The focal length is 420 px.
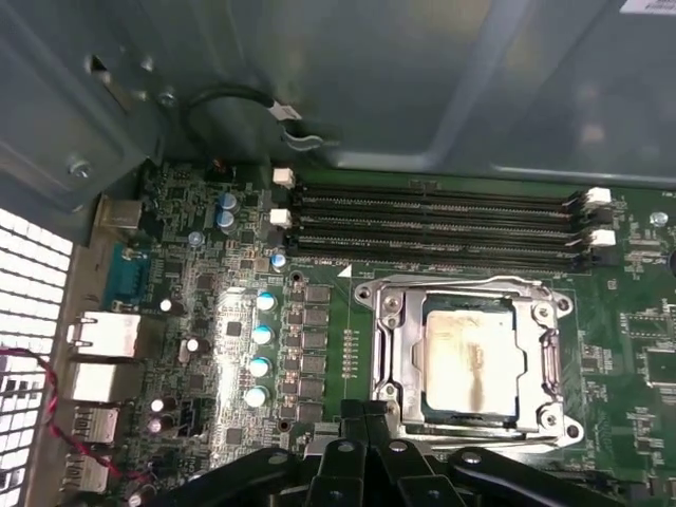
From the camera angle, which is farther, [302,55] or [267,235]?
[267,235]

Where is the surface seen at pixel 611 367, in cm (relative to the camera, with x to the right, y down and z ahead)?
(12.6, 5.0, 19.0)

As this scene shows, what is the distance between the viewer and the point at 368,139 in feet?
0.635

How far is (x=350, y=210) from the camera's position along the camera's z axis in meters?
0.204

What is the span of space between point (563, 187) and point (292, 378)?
6.40 inches

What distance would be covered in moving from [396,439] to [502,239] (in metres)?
0.120

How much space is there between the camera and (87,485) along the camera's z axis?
0.527 ft

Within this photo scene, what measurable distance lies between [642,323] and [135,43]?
240 mm

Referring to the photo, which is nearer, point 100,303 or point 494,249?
point 100,303

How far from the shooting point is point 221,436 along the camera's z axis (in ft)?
0.590

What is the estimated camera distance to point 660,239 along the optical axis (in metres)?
0.205

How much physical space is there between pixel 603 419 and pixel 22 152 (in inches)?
9.54

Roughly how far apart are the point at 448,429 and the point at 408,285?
0.064 metres

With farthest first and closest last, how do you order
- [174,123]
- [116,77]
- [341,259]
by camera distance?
[341,259] > [174,123] > [116,77]

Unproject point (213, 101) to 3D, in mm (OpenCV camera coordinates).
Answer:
(-47, -61, 163)

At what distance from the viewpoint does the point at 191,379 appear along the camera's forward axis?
185mm

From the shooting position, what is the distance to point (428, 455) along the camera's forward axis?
11.2 cm

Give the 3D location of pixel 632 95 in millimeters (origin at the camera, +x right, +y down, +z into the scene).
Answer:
(106, -58, 148)

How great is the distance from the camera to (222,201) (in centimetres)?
19.8

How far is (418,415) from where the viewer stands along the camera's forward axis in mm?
177

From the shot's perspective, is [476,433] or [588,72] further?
[476,433]

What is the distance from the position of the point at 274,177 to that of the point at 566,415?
6.65 inches

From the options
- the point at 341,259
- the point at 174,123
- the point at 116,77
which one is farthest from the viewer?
the point at 341,259
